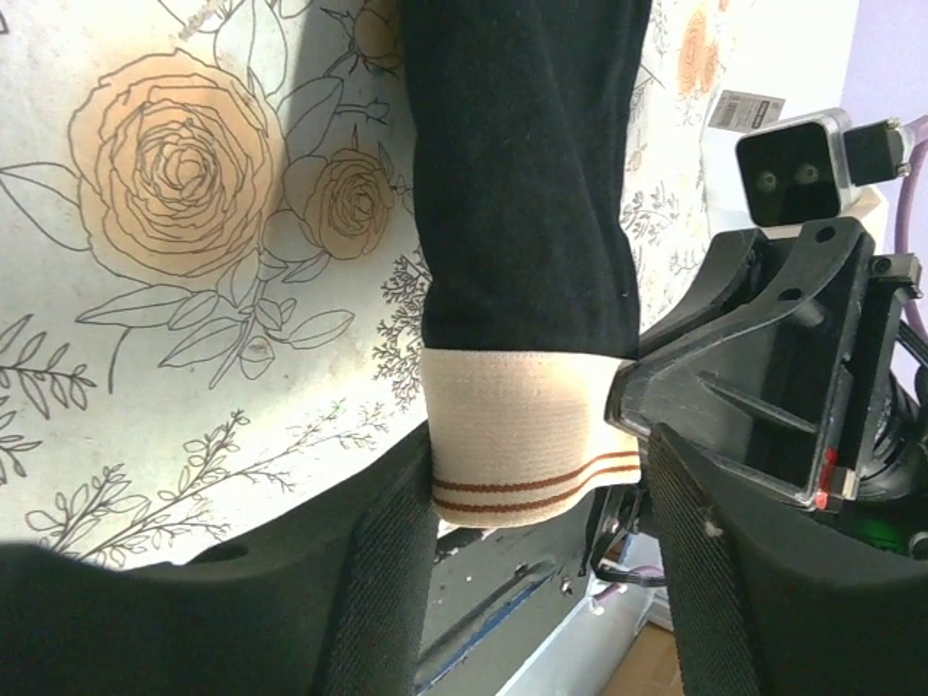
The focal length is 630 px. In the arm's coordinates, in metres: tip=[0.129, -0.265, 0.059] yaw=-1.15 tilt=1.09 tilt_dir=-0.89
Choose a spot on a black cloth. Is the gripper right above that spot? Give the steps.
Black cloth: at (522, 65)
Going straight down, the gripper lands at: (369, 364)
Offset right in the picture ~ 0.031 m
Offset up in the picture ~ 0.074 m
Picture right, in the arm's axes = (cos(yaw), sin(yaw)) = (cos(-1.15), sin(-1.15)) = (0.408, -0.913)
Picture up, in the arm's axes = (-sin(yaw), cos(yaw)) = (0.913, 0.408)
Move = offset right * picture right + offset up * picture up = 0.031 * (0.408, -0.913) + 0.074 * (0.913, 0.408) = (0.080, 0.002) m
New position = tip + move = (0.129, -0.265) + (0.080, 0.002) = (0.209, -0.263) m
Distance to move = sqrt(0.080**2 + 0.002**2) = 0.080 m
Lined up (within 0.02 m)? 0.080 >= 0.02, so no
